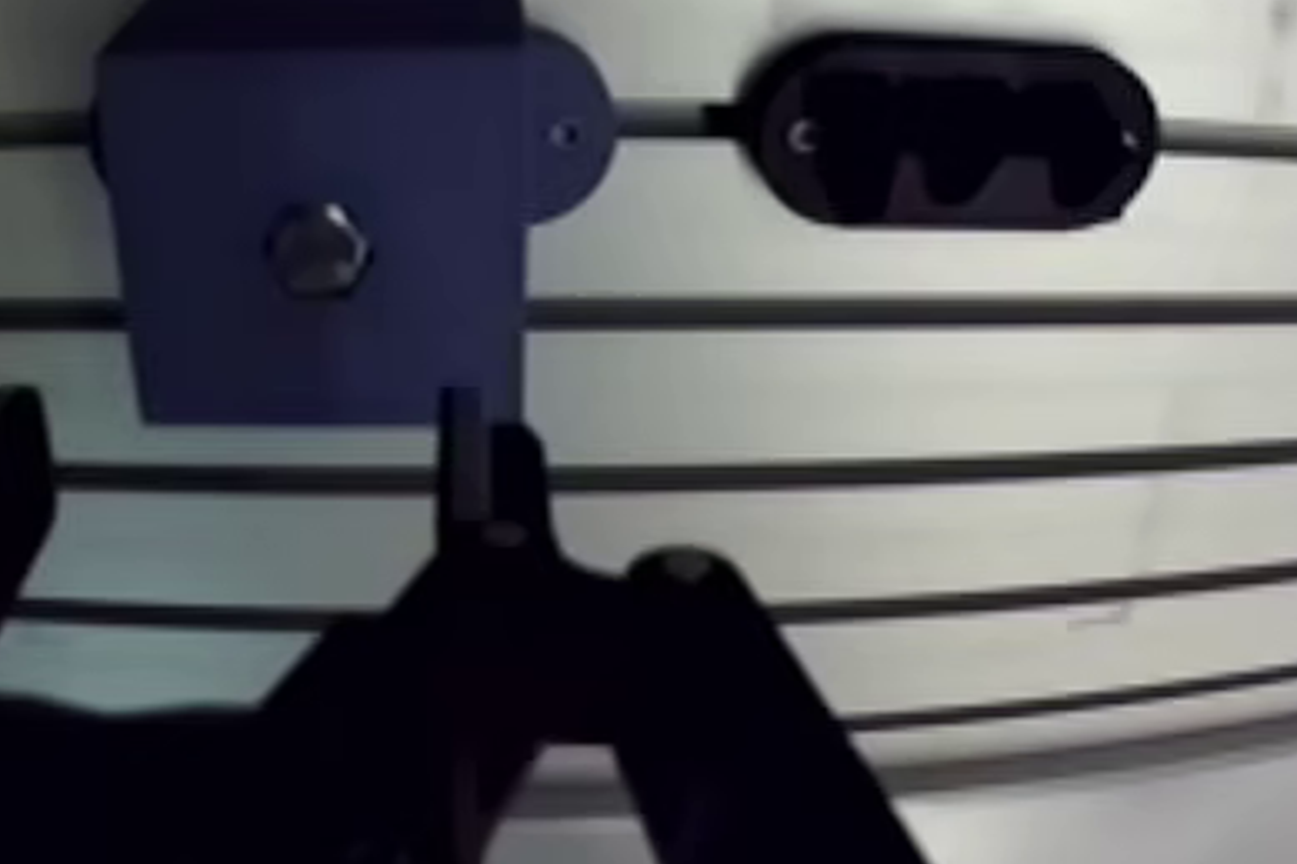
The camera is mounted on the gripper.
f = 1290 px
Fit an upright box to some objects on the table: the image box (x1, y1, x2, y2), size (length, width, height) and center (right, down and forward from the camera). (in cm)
- black oval plastic holder: [730, 33, 1160, 230], [10.3, 4.0, 3.9], [7.4, -6.7, 27.5] cm

